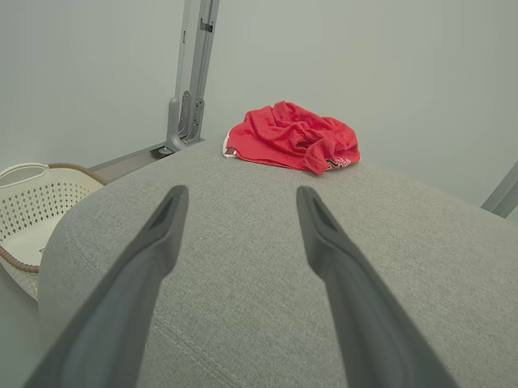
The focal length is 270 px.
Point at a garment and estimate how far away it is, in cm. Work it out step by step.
Location: (292, 136)
Endpoints: (236, 125), (359, 149)
Size in the image = sqrt((359 - 236)^2 + (149 - 125)^2) = 125 px
Actual size ≈ 22.6 cm
Distance from the camera = focal length * actual size / size in the image = 270 * 22.6 / 125 = 48.8 cm
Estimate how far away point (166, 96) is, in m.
0.908
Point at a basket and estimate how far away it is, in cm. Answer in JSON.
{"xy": [26, 205], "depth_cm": 61.0}
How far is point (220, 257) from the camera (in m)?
0.259
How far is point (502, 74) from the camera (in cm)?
60.6
